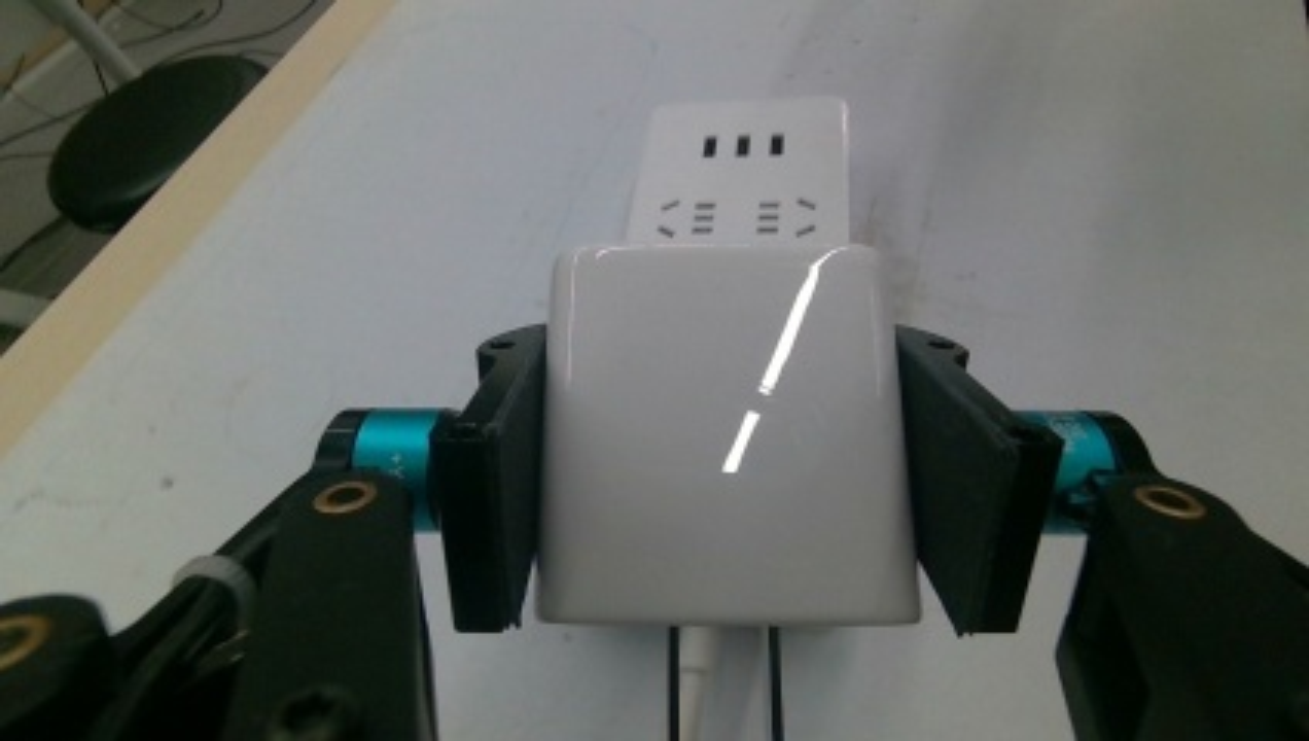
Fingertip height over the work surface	12.5 centimeters
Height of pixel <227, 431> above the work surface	0.0 centimeters
